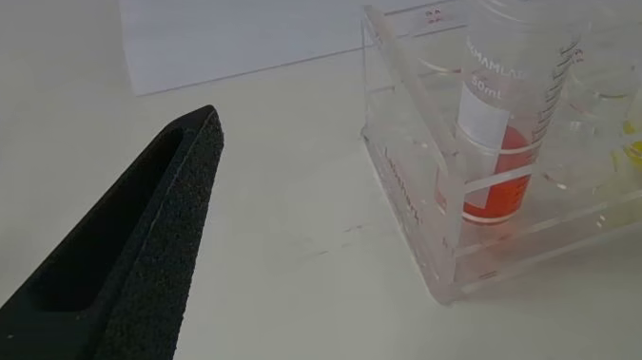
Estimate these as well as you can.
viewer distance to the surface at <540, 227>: 23.8 cm
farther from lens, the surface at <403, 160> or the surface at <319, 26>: the surface at <319, 26>
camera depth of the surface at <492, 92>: 15.9 cm
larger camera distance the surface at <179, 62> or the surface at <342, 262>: the surface at <179, 62>
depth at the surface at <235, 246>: 25.3 cm
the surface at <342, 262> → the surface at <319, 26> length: 14.3 cm
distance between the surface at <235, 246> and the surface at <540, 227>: 12.2 cm
